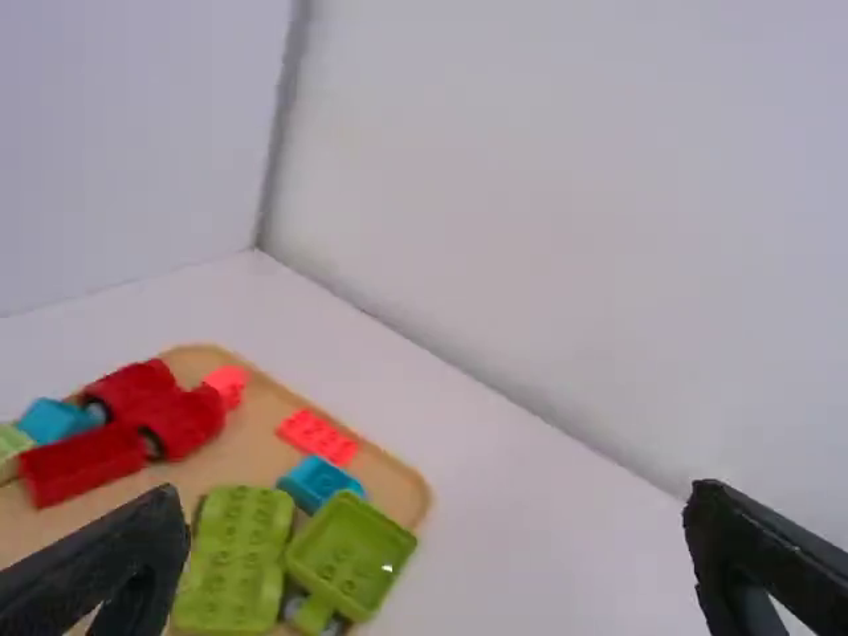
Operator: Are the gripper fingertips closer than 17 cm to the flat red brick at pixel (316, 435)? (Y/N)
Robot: N
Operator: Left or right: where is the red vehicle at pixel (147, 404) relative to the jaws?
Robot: Left
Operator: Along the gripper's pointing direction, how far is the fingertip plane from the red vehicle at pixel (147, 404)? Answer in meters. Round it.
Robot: Approx. 0.24 m
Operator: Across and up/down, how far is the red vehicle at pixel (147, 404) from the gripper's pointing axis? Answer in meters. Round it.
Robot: 0.21 m to the left; 0.15 m down
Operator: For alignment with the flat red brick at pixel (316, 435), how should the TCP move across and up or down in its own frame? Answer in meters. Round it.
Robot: 0.10 m to the left; 0.20 m down
